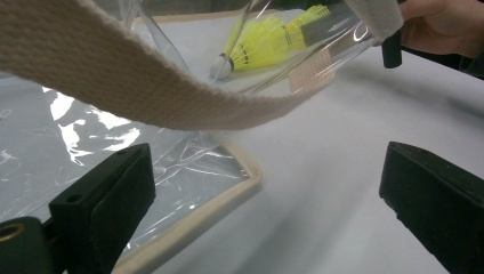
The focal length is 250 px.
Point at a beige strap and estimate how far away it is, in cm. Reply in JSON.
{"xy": [70, 49], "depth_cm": 4.5}
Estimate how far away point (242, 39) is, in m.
0.31
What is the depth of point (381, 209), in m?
0.19
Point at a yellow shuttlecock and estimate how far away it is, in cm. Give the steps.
Pixel: (255, 54)
Opposite edges: (242, 31), (252, 67)
Apparent size = √((252 − 242)² + (67 − 31)²) = 37 px
Actual size ≈ 4.6 cm
Distance from the camera = focal length × actual size ÷ apparent size = 250 × 4.6 ÷ 37 = 31.1 cm
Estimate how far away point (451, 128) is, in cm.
30.7
